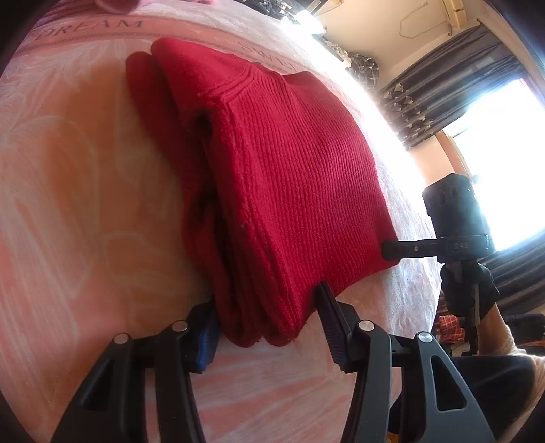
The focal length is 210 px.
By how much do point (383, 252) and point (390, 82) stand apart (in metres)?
2.796

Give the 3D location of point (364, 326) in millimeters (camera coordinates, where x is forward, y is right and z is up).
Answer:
(72, 37, -38)

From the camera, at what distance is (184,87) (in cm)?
8.8

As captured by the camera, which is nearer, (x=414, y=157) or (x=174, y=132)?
(x=174, y=132)

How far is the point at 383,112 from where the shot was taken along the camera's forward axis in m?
1.968

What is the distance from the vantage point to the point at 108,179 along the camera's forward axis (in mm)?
76

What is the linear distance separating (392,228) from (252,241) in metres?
0.156

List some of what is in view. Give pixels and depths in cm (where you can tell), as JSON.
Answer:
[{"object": "red knitted sweater", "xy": [290, 164], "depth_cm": 11.4}, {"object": "pink flowered blanket", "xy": [68, 170]}]

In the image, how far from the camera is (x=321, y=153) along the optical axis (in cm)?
13.2

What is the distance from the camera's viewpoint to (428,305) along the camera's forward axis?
0.905 ft

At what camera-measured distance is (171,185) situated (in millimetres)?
98

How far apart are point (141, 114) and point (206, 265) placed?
0.102 metres

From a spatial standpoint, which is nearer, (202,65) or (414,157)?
(202,65)

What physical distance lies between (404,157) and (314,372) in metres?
0.795

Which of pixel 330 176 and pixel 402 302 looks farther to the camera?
pixel 402 302

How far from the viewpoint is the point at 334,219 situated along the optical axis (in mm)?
129

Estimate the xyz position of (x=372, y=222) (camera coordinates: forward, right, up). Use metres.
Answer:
(0.162, 0.085, 0.008)

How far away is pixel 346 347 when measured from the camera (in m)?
0.067
